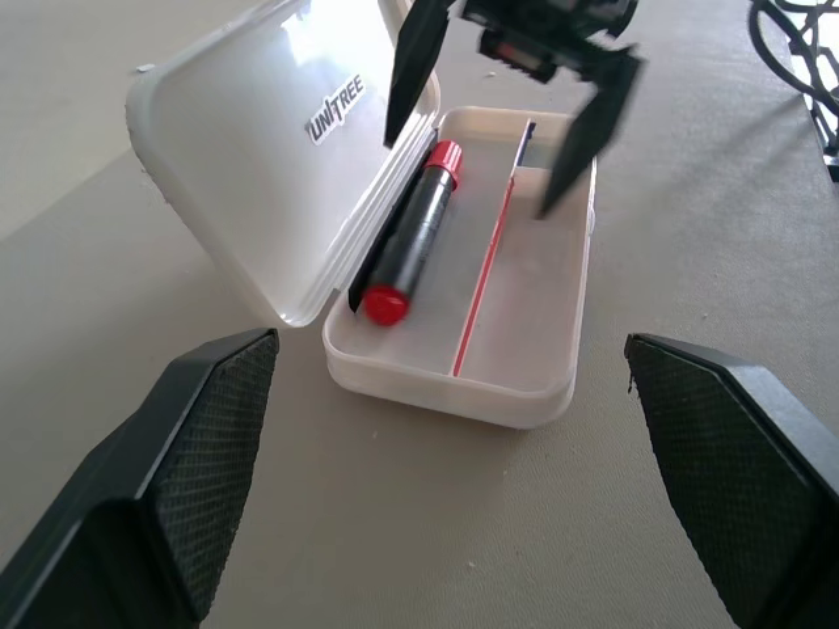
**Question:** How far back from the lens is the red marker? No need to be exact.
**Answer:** 9 in

